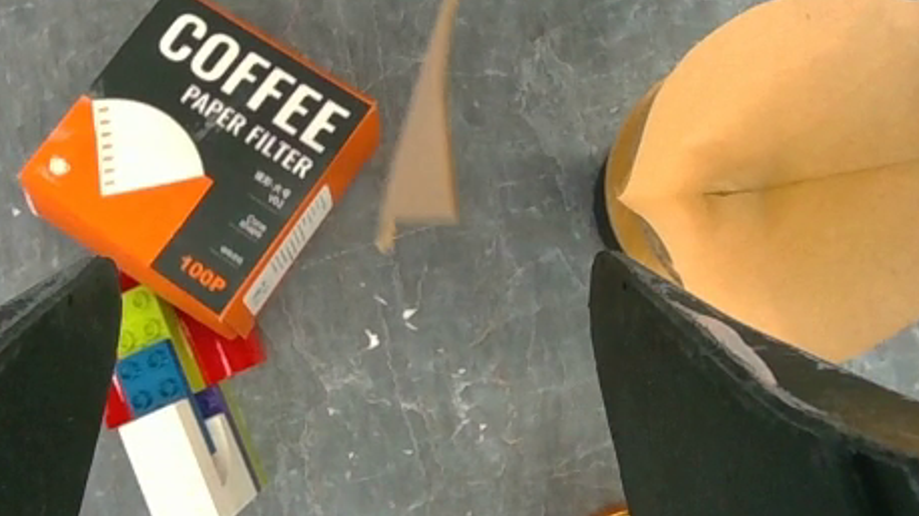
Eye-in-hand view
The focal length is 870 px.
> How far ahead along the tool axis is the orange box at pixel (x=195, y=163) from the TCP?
20.0 cm.
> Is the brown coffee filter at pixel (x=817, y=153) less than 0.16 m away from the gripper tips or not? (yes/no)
No
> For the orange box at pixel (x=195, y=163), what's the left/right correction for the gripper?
Approximately 8.0 cm to the left.
